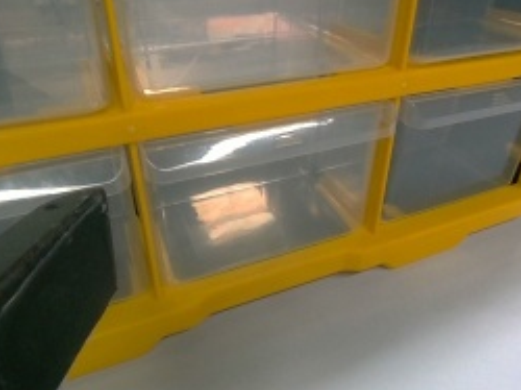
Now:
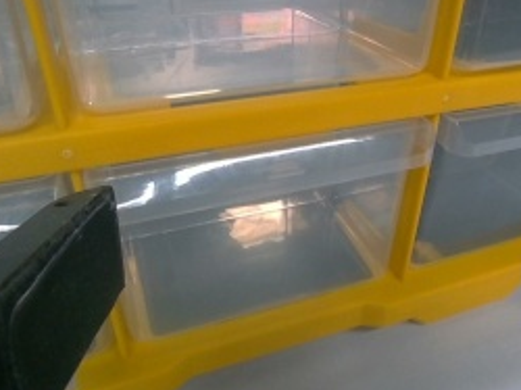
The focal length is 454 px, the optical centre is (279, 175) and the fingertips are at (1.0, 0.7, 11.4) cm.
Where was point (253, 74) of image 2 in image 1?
[255, 67]
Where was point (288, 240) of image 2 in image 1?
[284, 202]
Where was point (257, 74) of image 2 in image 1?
[258, 67]
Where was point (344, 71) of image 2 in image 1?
[325, 65]
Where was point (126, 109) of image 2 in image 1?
[169, 95]
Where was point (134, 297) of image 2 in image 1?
[163, 251]
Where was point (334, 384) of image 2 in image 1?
[324, 315]
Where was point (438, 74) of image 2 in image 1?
[398, 66]
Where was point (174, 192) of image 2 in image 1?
[205, 158]
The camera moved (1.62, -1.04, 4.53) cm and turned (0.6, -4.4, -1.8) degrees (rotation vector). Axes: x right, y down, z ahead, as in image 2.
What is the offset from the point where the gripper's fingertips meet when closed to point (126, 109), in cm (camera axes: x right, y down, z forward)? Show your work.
Match in image 1: (169, 95)
Lens distortion: small
With the camera's turn undone = (169, 95) rotated by (-0.6, 4.4, 1.8) degrees = (208, 98)
Disparity in x = 208 - 126 = 82 px
Pixels from centre = 208 - 279 = -71 px
Depth = (focal length · move right - pixels from centre · move ahead) / disparity = (454 · 1.62 - (-71) · 4.53) / 82 = (735.48 - (-321.63)) / 82 = 1057.11 / 82 = 12.9 cm
Right of the camera = (x - centre x) · depth / focal length = (126 - 279) · 12.9 / 454 = -4.3 cm
Down from the camera = (y - centre y) · depth / focal length = (109 - 175) · 12.9 / 454 = -1.9 cm
From the fingertips = (right, down, depth) - fingertips = (-4.3, -1.9, 12.9) - (1.0, 0.7, 11.4) = (-5.3, -2.6, 1.5) cm
Between the fingers? no
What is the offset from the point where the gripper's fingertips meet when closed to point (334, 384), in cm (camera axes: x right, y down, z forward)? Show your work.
Match in image 1: (324, 315)
Lens distortion: small
With the camera's turn undone = (324, 315) rotated by (-0.6, 4.4, 1.8) degrees = (355, 324)
Disparity in y = 324 - 384 = -60 px
Pixels from centre = 324 - 175 = 149 px
Depth = (focal length · move down - pixels from centre · move ahead) / disparity = (454 · (-1.04) - 149 · 4.53) / (-60) = (-472.16 - 674.97) / (-60) = -1147.13 / (-60) = 19.1 cm
Right of the camera = (x - centre x) · depth / focal length = (334 - 279) · 19.1 / 454 = 2.3 cm
Down from the camera = (y - centre y) · depth / focal length = (384 - 175) · 19.1 / 454 = 8.8 cm
From the fingertips = (right, down, depth) - fingertips = (2.3, 8.8, 19.1) - (1.0, 0.7, 11.4) = (1.3, 8.1, 7.7) cm
Between the fingers? no
